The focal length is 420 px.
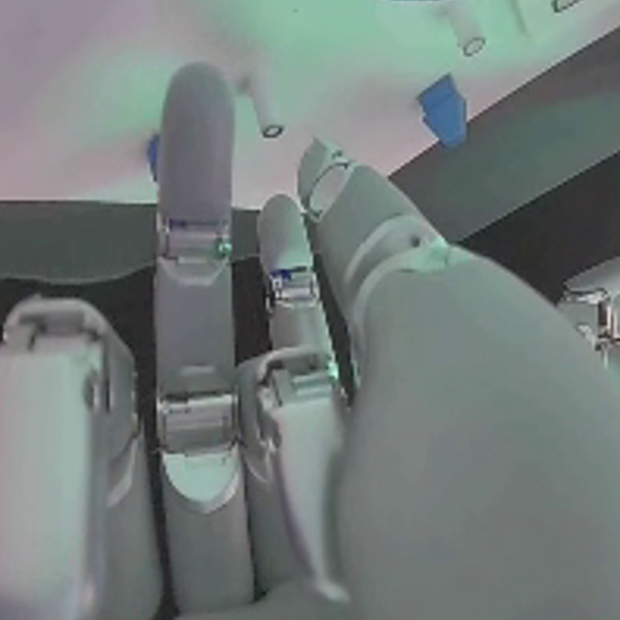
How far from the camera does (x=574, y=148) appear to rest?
0.394 metres

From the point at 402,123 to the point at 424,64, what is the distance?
0.159 ft

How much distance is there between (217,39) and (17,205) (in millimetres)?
95

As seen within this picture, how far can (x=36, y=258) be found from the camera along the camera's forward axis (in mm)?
179

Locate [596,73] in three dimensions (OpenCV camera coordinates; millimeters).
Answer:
(191, -133, 227)

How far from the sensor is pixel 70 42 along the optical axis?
0.326 ft

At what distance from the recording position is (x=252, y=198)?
234 millimetres

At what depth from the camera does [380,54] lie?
15.9 cm

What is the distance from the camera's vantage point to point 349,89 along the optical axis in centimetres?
17.5

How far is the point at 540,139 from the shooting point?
323 mm

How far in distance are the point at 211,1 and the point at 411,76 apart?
0.344 ft

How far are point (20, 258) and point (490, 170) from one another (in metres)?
0.360

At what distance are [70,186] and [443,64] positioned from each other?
0.543 ft

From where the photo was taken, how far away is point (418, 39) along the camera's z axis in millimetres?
156

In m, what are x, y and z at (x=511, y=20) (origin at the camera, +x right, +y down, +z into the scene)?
(0.085, -0.104, 0.155)

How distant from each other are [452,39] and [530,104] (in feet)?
0.421

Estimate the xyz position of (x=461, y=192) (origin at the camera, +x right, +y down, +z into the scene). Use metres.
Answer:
(0.148, -0.094, 0.393)

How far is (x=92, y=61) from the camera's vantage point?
10.9cm
